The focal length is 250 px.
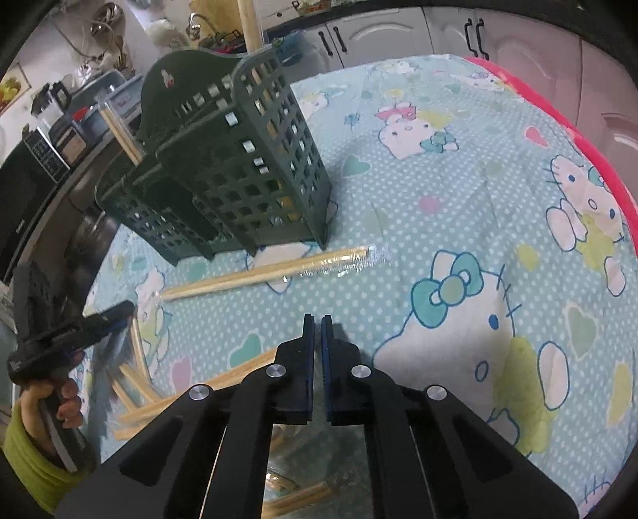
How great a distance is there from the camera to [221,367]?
0.453 ft

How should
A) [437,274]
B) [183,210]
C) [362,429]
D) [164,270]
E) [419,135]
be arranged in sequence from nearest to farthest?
[362,429] → [437,274] → [183,210] → [419,135] → [164,270]

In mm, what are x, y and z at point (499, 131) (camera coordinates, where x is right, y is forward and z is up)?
(168, 153, 120)

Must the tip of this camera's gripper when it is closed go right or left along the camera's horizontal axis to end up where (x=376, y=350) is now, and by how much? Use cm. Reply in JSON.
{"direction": "right", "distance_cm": 2.8}

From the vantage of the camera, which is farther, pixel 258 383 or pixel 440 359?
pixel 440 359

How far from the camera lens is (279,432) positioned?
0.345 feet

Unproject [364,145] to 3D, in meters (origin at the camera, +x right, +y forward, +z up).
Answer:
(0.044, 0.206, 0.107)

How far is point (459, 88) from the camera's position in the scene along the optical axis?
0.697 feet

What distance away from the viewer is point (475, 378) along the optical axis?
8.5 centimetres

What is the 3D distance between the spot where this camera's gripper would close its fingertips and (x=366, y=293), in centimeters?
3.3

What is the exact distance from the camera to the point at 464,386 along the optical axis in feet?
0.278

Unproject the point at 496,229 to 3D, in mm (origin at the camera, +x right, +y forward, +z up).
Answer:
(108, 117, 19)

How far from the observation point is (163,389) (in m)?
0.145

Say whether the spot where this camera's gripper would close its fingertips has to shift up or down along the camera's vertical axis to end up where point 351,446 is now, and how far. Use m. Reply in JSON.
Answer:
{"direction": "down", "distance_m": 0.050}

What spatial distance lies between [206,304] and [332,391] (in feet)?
0.443

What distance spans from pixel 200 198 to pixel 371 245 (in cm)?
11.0

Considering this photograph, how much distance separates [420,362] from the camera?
3.95 inches

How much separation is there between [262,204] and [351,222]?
0.060m

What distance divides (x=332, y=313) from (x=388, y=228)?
0.207 feet

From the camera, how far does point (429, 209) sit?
144 mm

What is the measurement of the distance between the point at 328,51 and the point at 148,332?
1102mm

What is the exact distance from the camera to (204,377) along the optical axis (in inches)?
5.46

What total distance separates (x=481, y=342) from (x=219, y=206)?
0.167 m

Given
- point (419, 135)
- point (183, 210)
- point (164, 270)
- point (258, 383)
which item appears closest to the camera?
point (258, 383)

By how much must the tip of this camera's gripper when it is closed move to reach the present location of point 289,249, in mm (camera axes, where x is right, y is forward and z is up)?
(-21, 43, 45)

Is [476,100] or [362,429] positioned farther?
[476,100]
